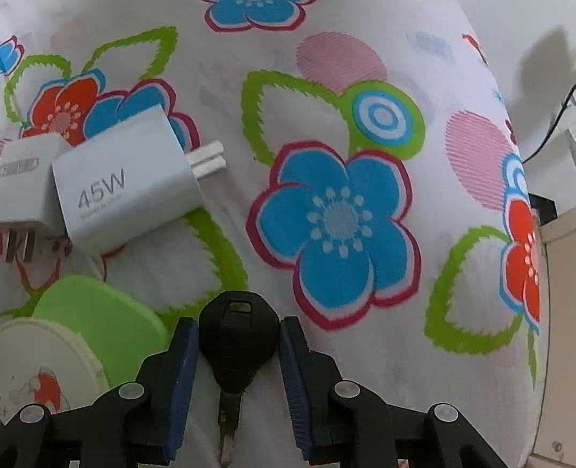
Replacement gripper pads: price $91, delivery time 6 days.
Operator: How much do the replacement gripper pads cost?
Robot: They cost $91.
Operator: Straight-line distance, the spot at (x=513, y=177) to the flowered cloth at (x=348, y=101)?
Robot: 110 mm
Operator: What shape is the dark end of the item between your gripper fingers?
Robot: It is round.
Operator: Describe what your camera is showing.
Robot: A floral-patterned cloth with a white plug-like item, a green and white rounded object and a dark round-ended item lying on it, with black gripper fingers at the bottom of the view.
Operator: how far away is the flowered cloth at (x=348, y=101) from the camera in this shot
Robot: 165 mm
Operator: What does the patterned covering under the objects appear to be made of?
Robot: It looks like it's made of fabric.
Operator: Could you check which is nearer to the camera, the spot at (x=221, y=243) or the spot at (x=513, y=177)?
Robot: the spot at (x=221, y=243)
